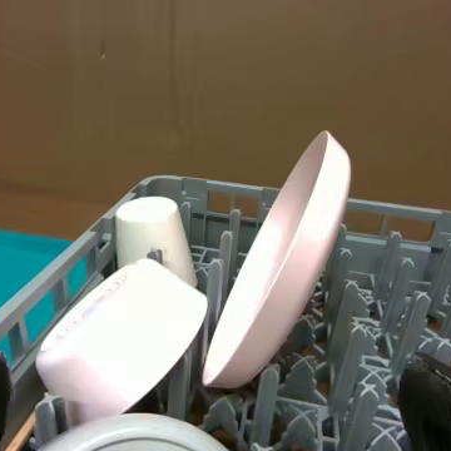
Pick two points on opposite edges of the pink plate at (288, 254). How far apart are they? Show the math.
Real size ≈ 14.8 cm
Opposite edges: (225, 388), (340, 146)
Size in pixels = √((340 - 225)² + (388 - 146)²) = 268 px
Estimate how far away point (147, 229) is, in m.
0.34
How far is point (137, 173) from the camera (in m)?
0.62
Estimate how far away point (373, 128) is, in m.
0.53
